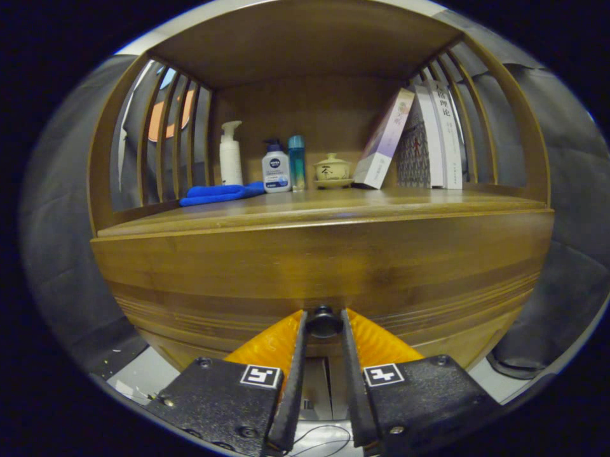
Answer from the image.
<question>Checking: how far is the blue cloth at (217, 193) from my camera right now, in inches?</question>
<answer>13.1 in.</answer>
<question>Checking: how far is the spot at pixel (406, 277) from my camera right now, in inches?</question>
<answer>5.3 in.</answer>
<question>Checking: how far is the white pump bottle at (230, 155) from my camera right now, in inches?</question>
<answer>14.9 in.</answer>
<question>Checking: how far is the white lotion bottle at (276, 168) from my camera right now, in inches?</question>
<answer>16.4 in.</answer>
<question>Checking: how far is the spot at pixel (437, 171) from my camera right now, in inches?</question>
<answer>11.0 in.</answer>
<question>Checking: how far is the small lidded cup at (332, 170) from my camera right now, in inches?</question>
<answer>14.8 in.</answer>
